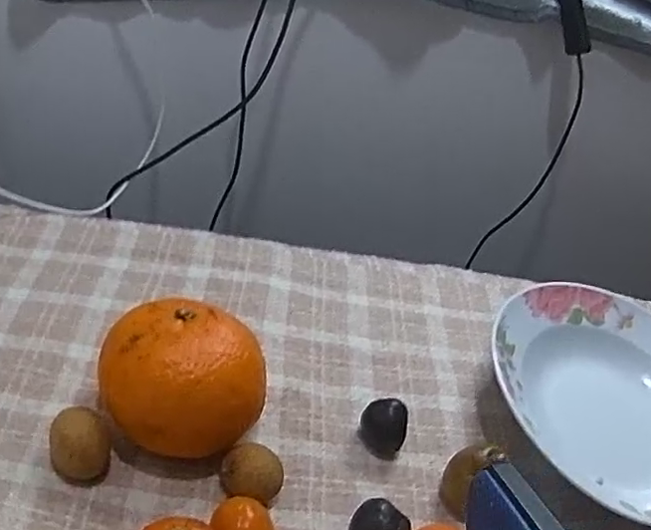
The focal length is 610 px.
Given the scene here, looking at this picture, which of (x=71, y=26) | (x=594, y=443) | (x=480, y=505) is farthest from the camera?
(x=71, y=26)

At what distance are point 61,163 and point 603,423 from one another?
479 millimetres

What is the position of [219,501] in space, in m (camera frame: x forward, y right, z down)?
(0.243, -0.043, 0.100)

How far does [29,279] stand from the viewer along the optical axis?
32.1 cm

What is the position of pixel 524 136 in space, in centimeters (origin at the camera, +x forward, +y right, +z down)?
(53.3, 18.4, -11.6)

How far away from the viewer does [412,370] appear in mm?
333

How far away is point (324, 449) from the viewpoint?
27.7 cm

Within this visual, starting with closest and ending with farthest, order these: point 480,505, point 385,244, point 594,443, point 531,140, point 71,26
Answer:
point 480,505
point 594,443
point 71,26
point 531,140
point 385,244

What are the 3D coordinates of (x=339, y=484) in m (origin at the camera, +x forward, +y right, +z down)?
(0.263, 0.008, 0.098)

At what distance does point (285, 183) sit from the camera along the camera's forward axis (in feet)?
1.794

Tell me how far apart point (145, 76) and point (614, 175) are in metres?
0.450

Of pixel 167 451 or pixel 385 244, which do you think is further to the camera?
pixel 385 244

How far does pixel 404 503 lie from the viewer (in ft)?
0.855

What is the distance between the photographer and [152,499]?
0.235 meters

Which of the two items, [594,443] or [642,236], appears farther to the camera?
[642,236]

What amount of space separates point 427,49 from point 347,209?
166 millimetres

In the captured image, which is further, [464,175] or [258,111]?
[464,175]

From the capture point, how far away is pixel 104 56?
18.15 inches

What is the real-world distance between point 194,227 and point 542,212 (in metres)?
0.339

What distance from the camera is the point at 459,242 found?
59.5cm

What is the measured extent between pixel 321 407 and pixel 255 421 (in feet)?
0.165

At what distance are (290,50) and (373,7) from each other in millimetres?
77

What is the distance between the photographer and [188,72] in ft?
1.570
